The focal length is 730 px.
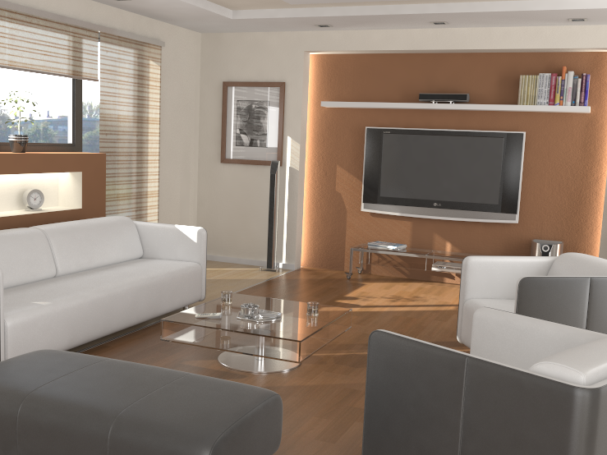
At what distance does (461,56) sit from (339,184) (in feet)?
5.90

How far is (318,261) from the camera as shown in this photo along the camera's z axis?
8.03 m

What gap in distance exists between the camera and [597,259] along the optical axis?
4724 mm

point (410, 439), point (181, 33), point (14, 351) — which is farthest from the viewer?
point (181, 33)

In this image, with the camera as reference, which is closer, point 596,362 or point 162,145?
point 596,362

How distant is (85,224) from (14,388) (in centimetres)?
269

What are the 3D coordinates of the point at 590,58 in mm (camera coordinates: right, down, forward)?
(2661, -1562, 6818)

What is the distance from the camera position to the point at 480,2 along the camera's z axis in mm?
6128

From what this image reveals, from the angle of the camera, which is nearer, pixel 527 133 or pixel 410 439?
pixel 410 439

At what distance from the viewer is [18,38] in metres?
5.51

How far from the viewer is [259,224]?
314 inches

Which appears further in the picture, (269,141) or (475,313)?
(269,141)

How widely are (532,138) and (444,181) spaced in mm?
922

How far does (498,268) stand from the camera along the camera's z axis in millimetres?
4949

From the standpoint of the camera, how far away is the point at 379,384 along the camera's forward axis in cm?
286

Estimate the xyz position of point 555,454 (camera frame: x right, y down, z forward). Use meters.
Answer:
(0.80, 0.72, 2.32)

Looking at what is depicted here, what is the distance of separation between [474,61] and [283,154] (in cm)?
215

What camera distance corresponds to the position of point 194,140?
8071 mm

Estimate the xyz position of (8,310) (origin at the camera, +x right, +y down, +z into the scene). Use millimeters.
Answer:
(-1637, 463, 4009)

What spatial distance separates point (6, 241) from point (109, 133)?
215 cm

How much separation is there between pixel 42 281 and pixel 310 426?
2.34 meters

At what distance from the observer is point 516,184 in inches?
279

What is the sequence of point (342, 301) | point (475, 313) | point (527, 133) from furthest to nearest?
point (527, 133) > point (342, 301) > point (475, 313)
